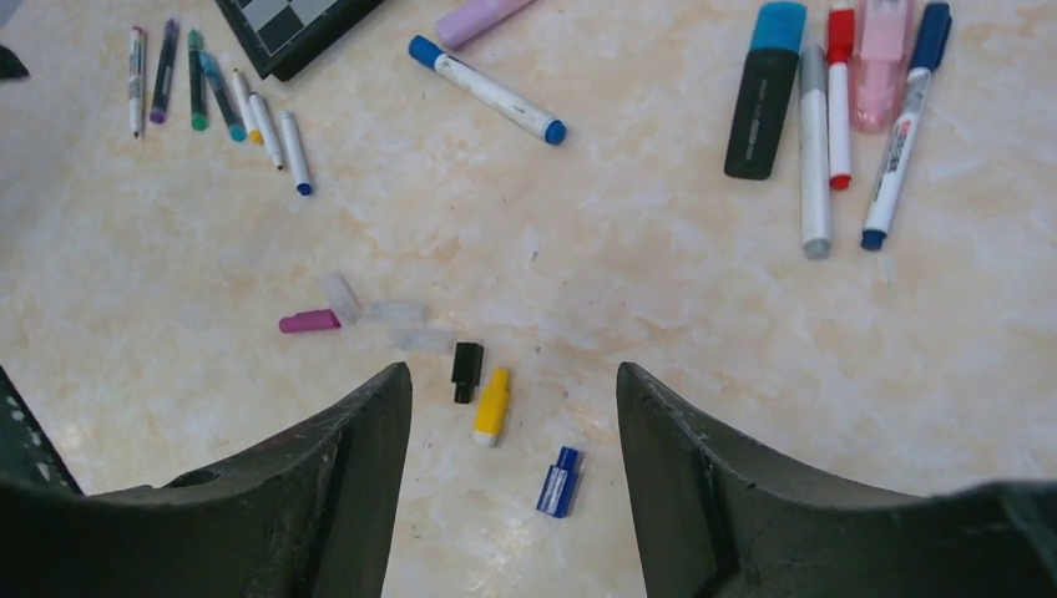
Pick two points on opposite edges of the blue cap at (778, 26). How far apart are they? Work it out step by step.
Actual size ~ 2.5 cm
Opposite edges: (756, 24), (803, 30)
Size in pixels = sqrt((803 - 756)**2 + (30 - 24)**2) = 47 px
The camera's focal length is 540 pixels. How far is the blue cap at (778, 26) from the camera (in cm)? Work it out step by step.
Distance = focal length * actual size / size in pixels = 540 * 2.5 / 47 = 28.7 cm
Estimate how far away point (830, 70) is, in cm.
28.7
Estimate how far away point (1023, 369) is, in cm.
23.0
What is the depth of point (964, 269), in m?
0.248
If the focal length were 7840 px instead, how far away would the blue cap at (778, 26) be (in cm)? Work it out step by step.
Distance = focal length * actual size / size in pixels = 7840 * 2.5 / 47 = 417.0 cm
